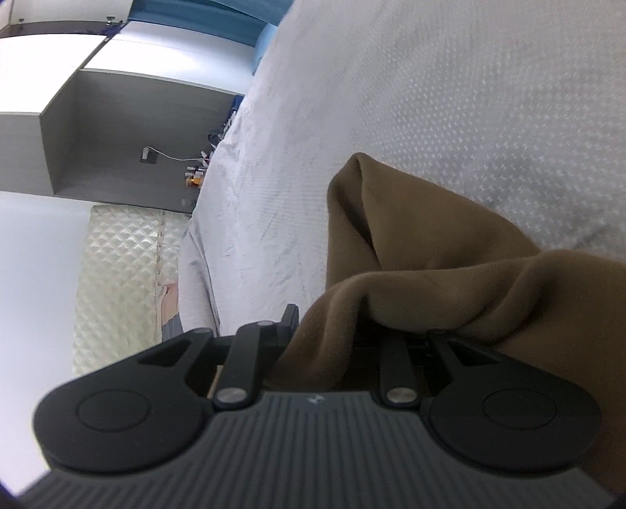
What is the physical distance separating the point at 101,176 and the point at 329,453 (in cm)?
168.7

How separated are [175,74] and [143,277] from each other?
979mm

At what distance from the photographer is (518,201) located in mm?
106

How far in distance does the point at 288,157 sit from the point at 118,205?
3.869 ft

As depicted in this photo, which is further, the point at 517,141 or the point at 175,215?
the point at 175,215

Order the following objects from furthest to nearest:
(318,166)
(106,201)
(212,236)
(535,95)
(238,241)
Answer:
(106,201), (212,236), (238,241), (318,166), (535,95)

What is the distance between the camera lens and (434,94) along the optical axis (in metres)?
0.15

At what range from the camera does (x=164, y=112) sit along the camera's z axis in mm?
1230

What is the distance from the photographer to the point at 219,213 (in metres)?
0.68

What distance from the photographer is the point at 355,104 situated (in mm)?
233

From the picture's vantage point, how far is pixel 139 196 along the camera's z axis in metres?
1.27

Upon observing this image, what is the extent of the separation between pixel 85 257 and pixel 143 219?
0.33 m

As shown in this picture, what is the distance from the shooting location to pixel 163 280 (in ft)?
3.51

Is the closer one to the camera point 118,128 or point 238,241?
point 238,241

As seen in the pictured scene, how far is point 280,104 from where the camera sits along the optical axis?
1.376 feet

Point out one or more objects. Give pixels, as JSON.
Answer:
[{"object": "smoother body cloth", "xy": [430, 274]}]

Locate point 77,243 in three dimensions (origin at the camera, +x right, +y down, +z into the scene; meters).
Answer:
(-1.134, -0.030, 1.027)

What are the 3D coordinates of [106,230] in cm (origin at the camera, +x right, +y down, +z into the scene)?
(-93.9, -8.7, 104.1)
